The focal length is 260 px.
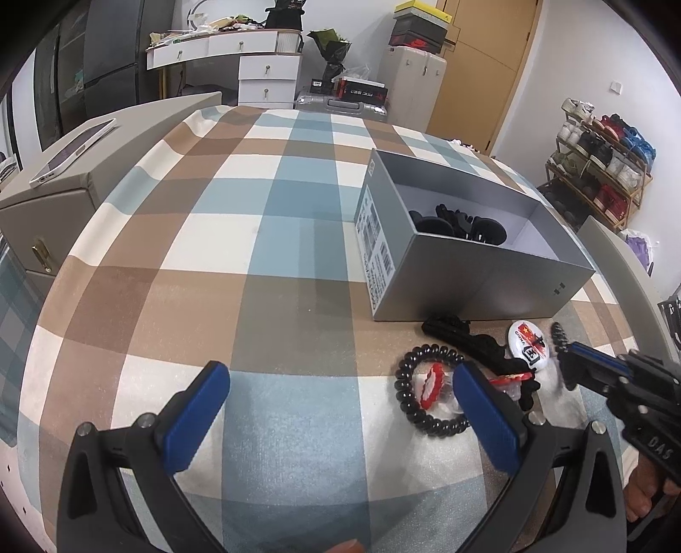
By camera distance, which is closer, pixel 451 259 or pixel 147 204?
pixel 451 259

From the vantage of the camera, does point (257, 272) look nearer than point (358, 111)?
Yes

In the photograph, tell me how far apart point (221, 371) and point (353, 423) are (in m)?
0.064

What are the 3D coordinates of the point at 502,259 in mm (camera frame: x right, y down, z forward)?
(83, -16, 117)

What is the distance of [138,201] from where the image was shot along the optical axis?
0.184 meters

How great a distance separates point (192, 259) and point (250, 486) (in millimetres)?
140

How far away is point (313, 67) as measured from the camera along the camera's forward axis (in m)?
1.320

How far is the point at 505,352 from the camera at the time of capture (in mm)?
152

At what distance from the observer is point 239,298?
14.3cm

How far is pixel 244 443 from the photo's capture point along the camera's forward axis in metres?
0.096

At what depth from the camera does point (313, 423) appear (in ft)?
0.355

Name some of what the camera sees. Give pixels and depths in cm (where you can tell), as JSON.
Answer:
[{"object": "shoe rack", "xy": [600, 157]}, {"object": "white dresser", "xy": [264, 70]}, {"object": "checked tablecloth", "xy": [264, 238], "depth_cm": 17.9}, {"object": "pale upright cabinet", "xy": [410, 86], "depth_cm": 112.5}, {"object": "grey cabinet", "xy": [46, 199]}, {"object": "silver suitcase", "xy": [340, 104], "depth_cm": 106.0}]

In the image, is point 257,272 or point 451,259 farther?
point 257,272

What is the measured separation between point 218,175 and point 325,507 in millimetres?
282

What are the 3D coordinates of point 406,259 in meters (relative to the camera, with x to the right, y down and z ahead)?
(0.029, -0.014, 0.113)

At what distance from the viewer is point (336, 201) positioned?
8.88 inches

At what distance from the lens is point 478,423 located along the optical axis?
79mm

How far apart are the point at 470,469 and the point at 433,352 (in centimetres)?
7.0
